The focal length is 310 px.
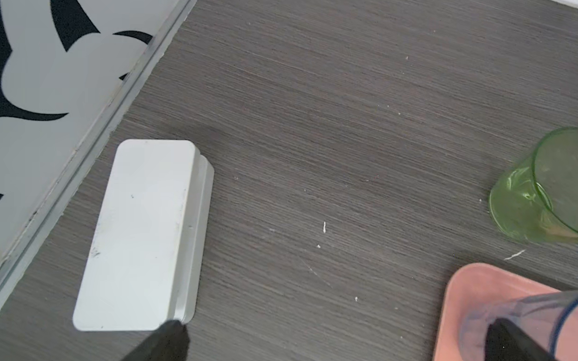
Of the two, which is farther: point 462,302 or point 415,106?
point 415,106

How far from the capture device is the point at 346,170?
322 mm

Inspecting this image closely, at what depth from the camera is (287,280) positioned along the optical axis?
0.299 meters

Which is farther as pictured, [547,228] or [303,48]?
[303,48]

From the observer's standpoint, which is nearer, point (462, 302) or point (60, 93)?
point (462, 302)

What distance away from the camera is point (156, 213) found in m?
0.272

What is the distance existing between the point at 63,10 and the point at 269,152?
0.249 m

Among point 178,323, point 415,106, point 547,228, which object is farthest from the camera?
point 415,106

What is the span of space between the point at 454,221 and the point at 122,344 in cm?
32.0

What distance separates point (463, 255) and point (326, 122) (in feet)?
0.620

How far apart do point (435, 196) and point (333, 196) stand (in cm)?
10.6

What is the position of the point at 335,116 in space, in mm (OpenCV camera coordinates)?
(55, -68, 341)

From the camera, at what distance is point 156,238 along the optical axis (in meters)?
0.266

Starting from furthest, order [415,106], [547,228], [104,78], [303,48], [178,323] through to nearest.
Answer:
[104,78] → [303,48] → [415,106] → [547,228] → [178,323]

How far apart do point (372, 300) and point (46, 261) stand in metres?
0.303

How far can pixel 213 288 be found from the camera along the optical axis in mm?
305

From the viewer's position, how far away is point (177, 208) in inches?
10.71

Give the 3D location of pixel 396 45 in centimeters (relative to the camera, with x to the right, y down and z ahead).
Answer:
(13.4, -15.6, 36.1)

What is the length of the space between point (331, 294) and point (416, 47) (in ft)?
0.934

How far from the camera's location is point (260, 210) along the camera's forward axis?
0.321 meters

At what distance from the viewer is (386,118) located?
334mm

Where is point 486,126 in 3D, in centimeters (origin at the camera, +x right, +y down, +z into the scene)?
(22.3, -5.7, 31.9)

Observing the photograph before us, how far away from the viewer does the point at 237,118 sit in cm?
35.2
